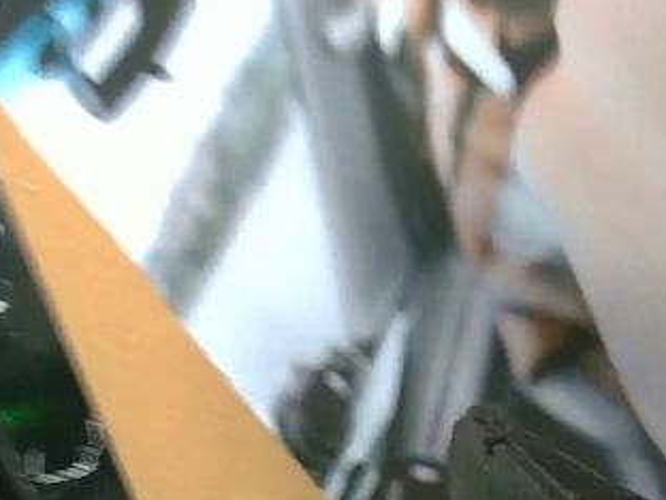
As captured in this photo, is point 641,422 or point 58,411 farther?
point 58,411

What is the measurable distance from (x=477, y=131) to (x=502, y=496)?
9.3cm

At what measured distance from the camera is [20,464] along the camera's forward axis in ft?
1.07

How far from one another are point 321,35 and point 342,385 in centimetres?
8.2

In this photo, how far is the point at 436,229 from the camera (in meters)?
0.20

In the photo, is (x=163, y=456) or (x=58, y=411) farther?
(x=58, y=411)

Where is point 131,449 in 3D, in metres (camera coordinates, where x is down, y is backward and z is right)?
(0.061, -0.274, -0.062)

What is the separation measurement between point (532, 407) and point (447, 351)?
2.2 centimetres

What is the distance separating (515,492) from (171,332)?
159 mm

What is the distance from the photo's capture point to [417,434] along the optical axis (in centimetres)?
20.9

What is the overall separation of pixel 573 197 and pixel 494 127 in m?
0.02

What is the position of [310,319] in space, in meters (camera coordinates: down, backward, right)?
(0.017, -0.226, -0.006)

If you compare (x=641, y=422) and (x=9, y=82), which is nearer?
(x=641, y=422)

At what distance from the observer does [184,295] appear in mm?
253

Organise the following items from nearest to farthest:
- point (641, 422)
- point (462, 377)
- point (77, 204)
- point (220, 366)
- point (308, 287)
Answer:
point (641, 422) < point (462, 377) < point (308, 287) < point (220, 366) < point (77, 204)

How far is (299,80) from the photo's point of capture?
22.2 centimetres

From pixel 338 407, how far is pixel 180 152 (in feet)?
0.27

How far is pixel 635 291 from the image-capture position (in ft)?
0.58

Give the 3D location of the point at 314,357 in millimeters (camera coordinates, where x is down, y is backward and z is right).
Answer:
(27, -227, -5)

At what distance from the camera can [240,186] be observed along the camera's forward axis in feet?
0.78

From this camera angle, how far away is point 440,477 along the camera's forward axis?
0.21 meters

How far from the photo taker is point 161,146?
0.26 meters

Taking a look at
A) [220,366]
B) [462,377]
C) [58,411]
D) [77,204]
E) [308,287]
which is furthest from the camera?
[58,411]
